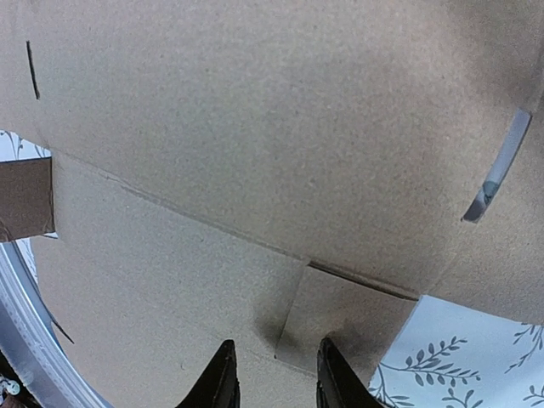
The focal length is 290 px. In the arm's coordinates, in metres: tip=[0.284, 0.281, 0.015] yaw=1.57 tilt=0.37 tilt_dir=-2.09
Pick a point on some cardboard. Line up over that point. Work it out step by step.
Cardboard: pixel (25, 178)
Where the gripper would land: (283, 337)
Gap right in the image ≈ -0.133 m
Gap up in the image ≈ 0.062 m
Image right, in the arm's axes = (cos(yaw), sin(yaw)) = (cos(1.57), sin(1.57)) = (0.001, 1.000)
Image up, in the arm's axes = (-sin(yaw), cos(yaw)) = (-1.000, 0.001)
Move = gap right × image right + gap up × image up = -0.133 × (0.001, 1.000) + 0.062 × (-1.000, 0.001) = (-0.062, -0.133) m
Target = tip + move = (0.284, 0.281) + (-0.062, -0.133) = (0.222, 0.148) m
Length of the move = √((-0.062)² + (-0.133)²) = 0.147 m
Lined up before moving (within 0.02 m)? 0.147 ≥ 0.02, so no
